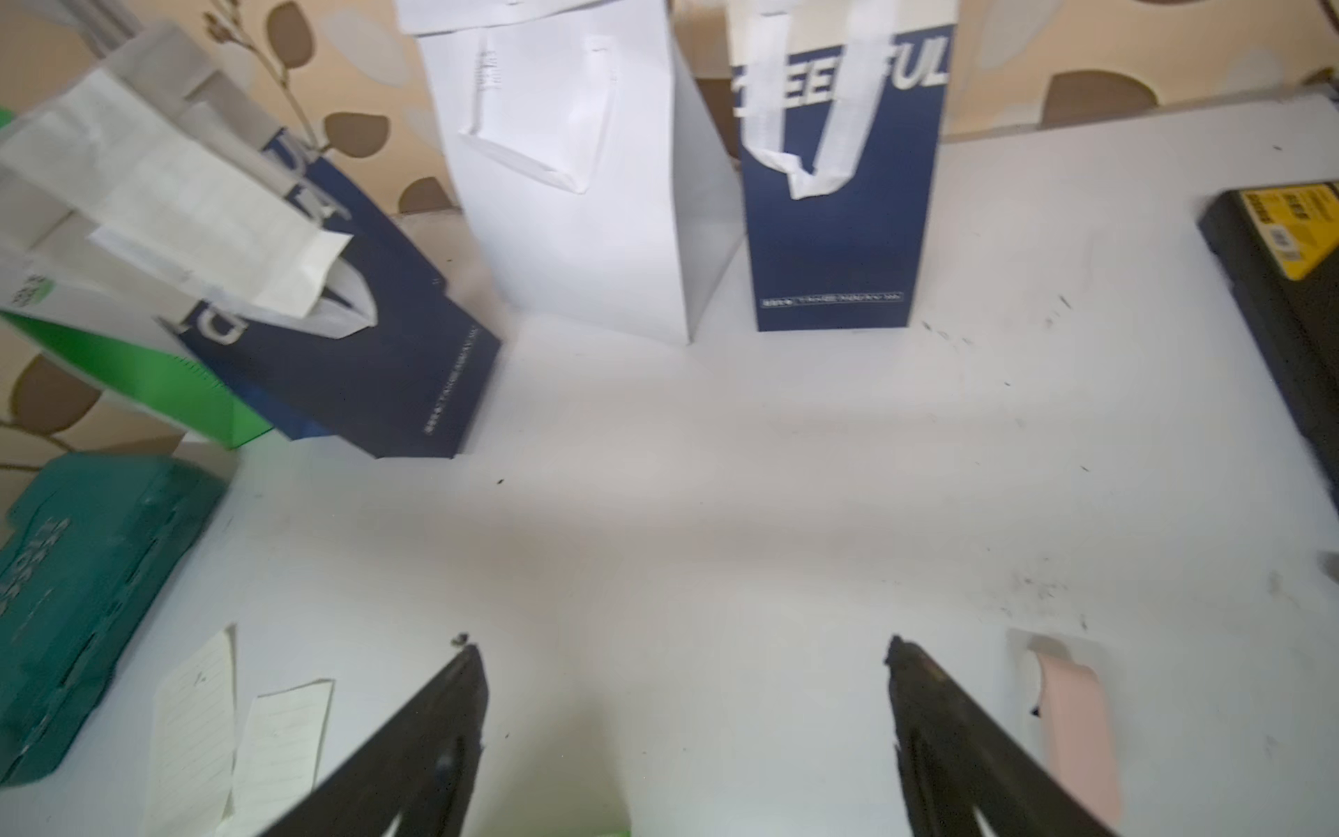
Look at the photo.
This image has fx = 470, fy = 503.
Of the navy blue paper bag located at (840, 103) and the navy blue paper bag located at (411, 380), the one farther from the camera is the navy blue paper bag located at (411, 380).
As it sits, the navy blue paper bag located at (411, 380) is 18.2 cm tall.
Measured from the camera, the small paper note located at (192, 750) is 35.4 cm away.
